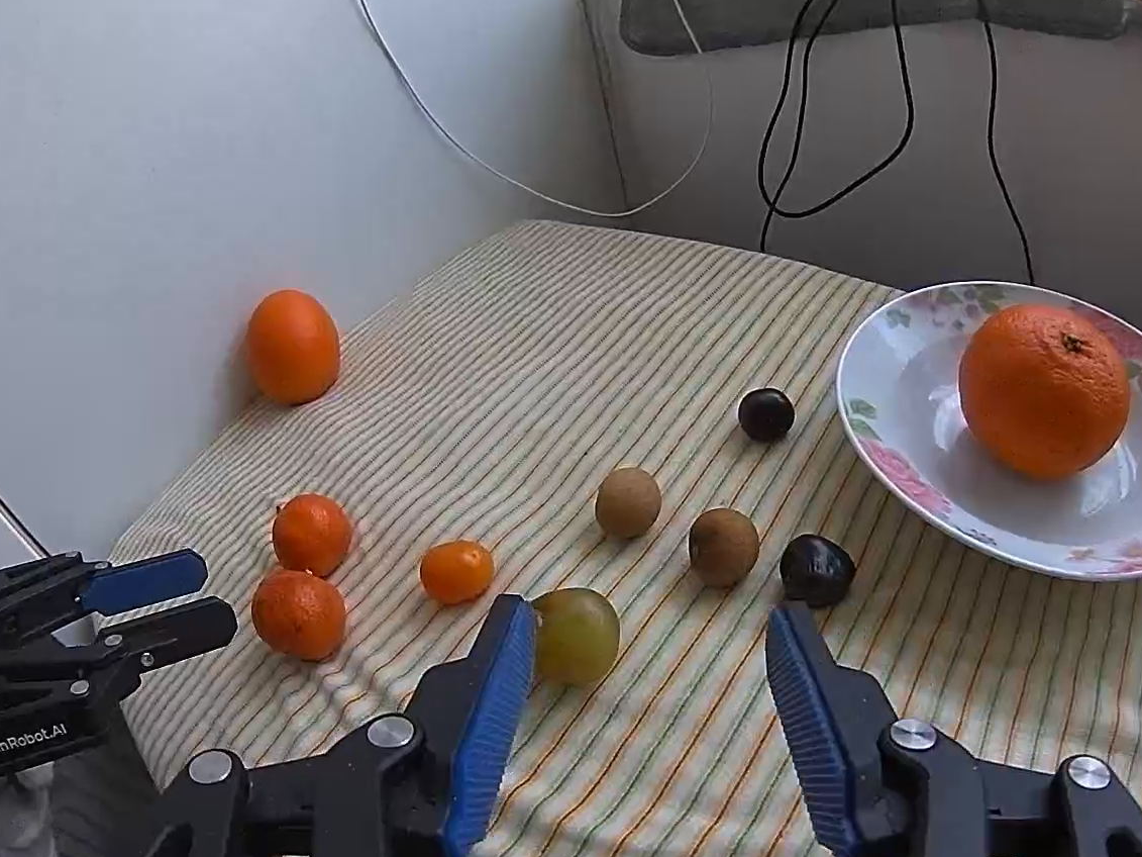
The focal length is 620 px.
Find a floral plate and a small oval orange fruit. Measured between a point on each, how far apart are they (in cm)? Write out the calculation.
Floral plate: pixel (1135, 513), depth ≈ 18.5 cm
Small oval orange fruit: pixel (456, 573), depth ≈ 22.3 cm
Difference across the image ≈ 26.1 cm
Depth difference = 22.3 − 18.5 = 3.8 cm
Total distance = √(difference across the image² + depth difference²) = √(26.1² + 3.8²) = 26.4 cm
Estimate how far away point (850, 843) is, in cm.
6.2
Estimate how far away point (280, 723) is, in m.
0.196
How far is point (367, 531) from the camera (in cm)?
26.6
